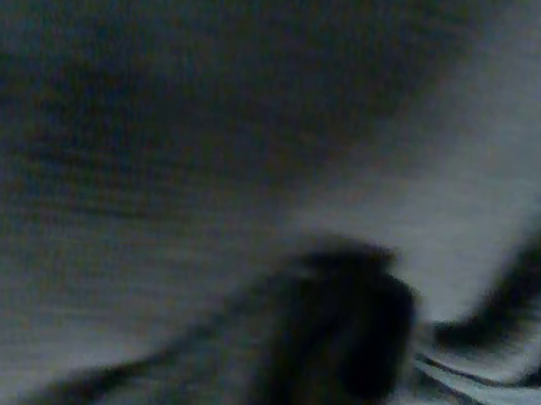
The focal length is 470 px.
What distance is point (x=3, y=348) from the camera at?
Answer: 9.6cm
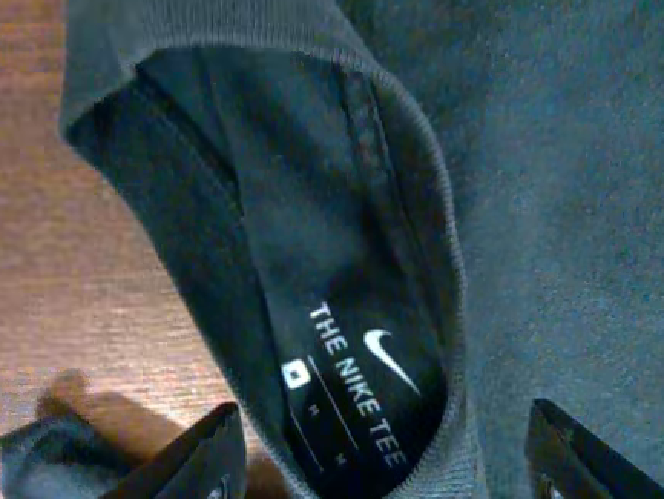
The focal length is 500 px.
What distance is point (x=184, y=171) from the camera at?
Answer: 12.3cm
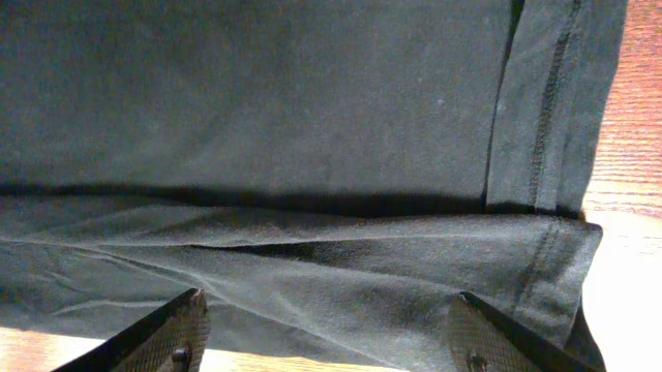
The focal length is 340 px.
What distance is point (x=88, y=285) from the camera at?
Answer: 23.6cm
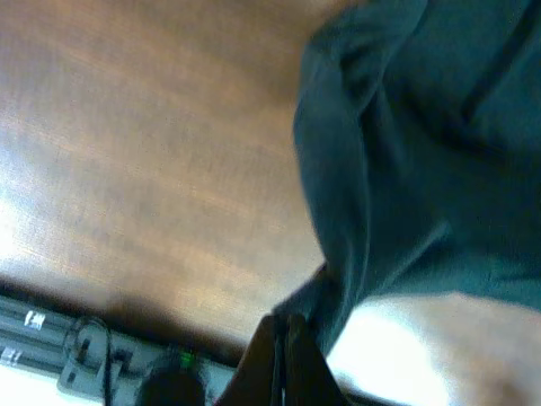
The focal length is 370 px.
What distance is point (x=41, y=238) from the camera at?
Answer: 34.4cm
